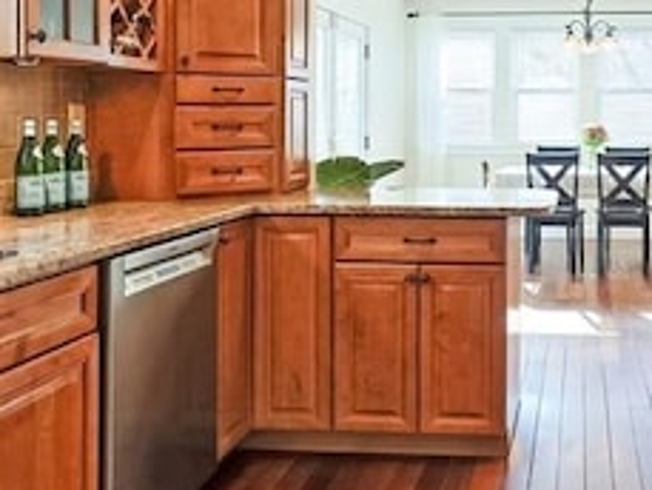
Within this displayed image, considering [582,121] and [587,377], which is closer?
[587,377]

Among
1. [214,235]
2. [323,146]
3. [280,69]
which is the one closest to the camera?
[214,235]

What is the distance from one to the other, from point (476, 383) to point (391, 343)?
31 centimetres

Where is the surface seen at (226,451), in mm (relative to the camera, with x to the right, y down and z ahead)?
(-274, 620, 2857)

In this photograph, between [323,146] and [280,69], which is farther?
[323,146]

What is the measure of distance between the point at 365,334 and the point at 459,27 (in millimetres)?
5816

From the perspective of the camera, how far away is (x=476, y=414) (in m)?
2.85

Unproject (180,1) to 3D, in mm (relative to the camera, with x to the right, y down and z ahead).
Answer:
(-487, -862, 3125)

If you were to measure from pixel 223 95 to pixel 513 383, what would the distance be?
1.46 metres

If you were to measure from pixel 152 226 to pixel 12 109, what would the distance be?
733mm

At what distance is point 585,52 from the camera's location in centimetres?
758

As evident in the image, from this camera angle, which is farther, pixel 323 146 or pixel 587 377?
pixel 323 146

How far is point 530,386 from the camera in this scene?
11.9 feet

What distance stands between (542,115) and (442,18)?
135 cm

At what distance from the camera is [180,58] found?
3.13 metres

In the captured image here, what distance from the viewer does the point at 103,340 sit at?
85.2 inches

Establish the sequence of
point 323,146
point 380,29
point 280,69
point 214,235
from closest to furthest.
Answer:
point 214,235 < point 280,69 < point 323,146 < point 380,29

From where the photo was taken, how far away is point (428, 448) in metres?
2.97

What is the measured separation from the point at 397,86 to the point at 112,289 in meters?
6.21

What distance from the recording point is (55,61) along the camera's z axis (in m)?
2.60

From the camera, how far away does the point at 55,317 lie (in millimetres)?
1981

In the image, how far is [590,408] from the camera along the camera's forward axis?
331 centimetres

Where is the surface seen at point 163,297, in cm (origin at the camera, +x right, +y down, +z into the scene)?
(-40, 13, 242)
